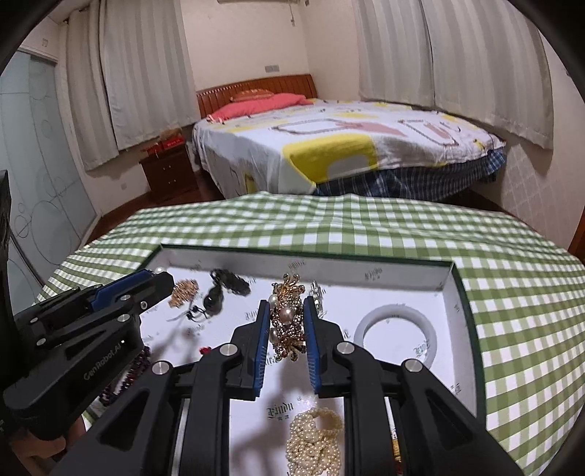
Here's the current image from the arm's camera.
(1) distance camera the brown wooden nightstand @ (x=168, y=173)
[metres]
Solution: 1.750
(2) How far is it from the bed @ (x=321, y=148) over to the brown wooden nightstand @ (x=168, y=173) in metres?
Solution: 1.834
